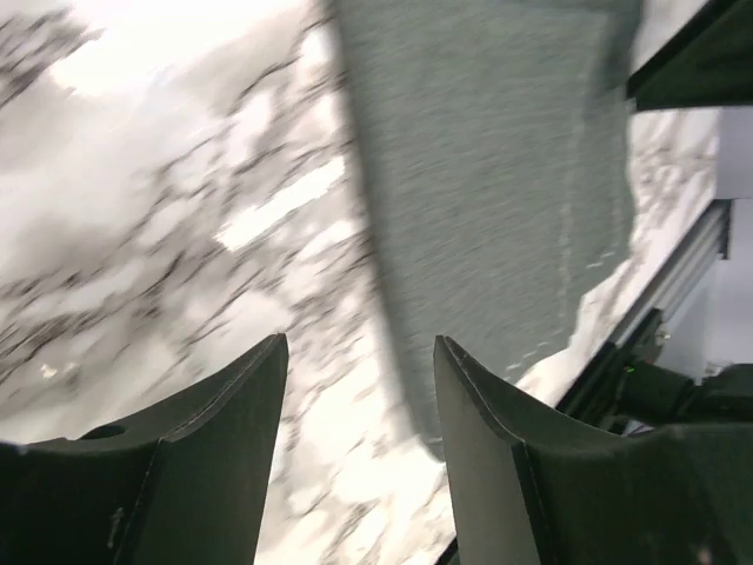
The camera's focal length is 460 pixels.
Say the depth of the stitched grey cloth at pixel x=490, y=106. [millimetres]
265 millimeters
How far is the stitched grey cloth displaced sideways from the gripper fingers? [millimetres]
Right: 70 millimeters
